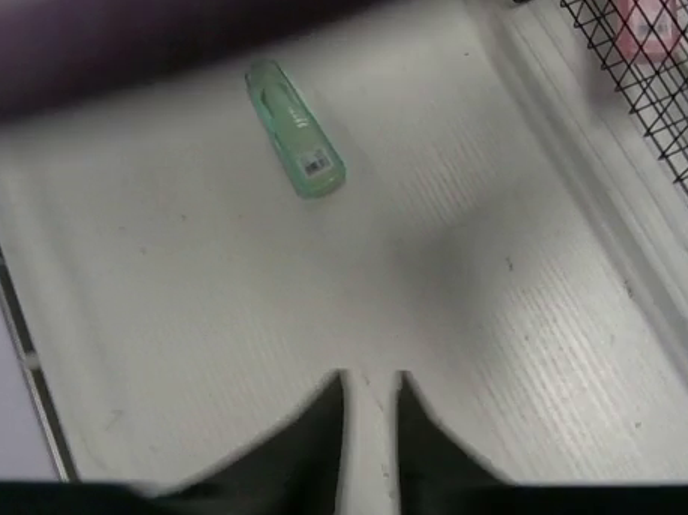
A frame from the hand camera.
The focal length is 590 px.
What would you say the width of the green capsule at x=295, y=128 is (centimeters)?

2.8 cm

distance camera the green capsule at x=295, y=128
[centimeters]

31.3 cm

depth from camera for the pink capsule at x=646, y=18
[centimeters]

29.2 cm

